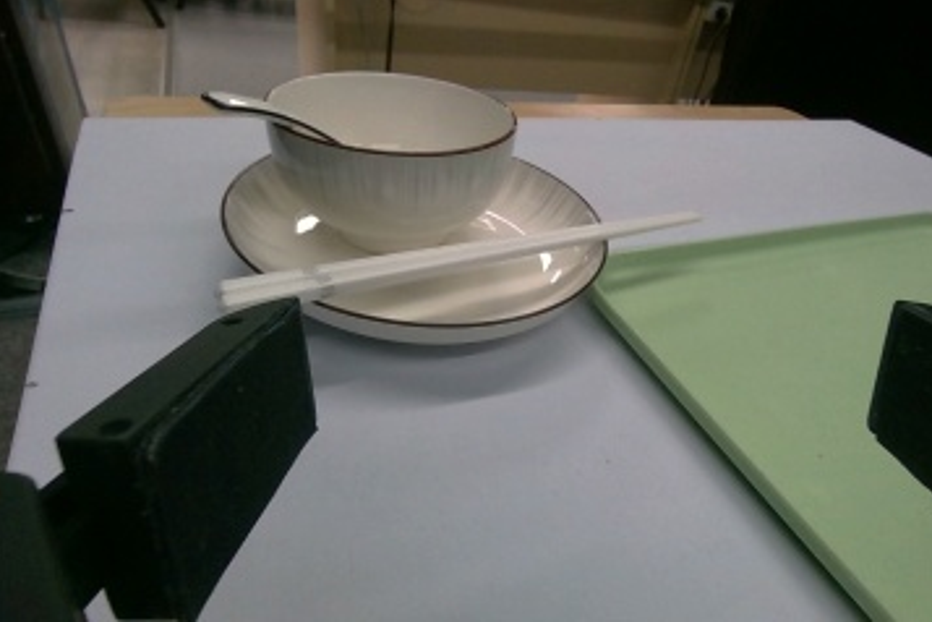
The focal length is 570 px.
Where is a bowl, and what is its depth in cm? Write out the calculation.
Location: (400, 184)
Edge pixels: (278, 162), (510, 162)
Span in pixels = 510 − 278 = 232 px
Actual span ≈ 10.1 cm
Distance = focal length × actual span / span in pixels = 570 × 10.1 / 232 = 24.8 cm
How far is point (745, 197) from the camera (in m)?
0.437
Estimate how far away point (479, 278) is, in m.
0.283
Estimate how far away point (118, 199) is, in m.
0.301
